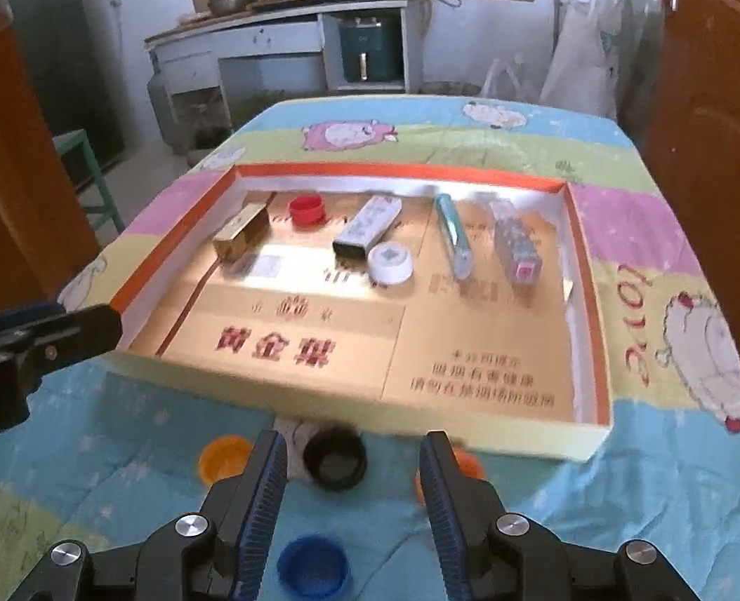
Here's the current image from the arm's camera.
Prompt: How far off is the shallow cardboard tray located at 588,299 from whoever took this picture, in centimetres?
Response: 23cm

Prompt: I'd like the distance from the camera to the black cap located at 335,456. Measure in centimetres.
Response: 19cm

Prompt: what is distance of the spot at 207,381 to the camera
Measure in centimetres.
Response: 22cm

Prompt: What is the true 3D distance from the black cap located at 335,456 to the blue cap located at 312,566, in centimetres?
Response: 5cm

